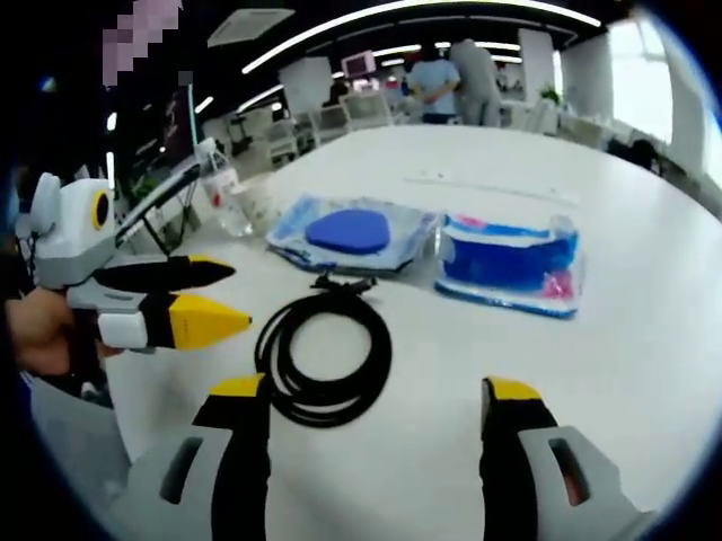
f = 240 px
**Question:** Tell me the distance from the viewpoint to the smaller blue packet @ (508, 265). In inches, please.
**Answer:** Its depth is about 7.0 in.

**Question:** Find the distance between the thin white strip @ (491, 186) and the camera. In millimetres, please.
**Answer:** Somewhere near 329 mm.

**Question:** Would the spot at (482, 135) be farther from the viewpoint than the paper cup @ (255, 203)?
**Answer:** Yes.

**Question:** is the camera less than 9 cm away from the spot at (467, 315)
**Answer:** No.

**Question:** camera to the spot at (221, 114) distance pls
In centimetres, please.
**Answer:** Maybe 359.9 cm.

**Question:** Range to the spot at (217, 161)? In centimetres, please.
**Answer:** It's roughly 28.6 cm from the lens.

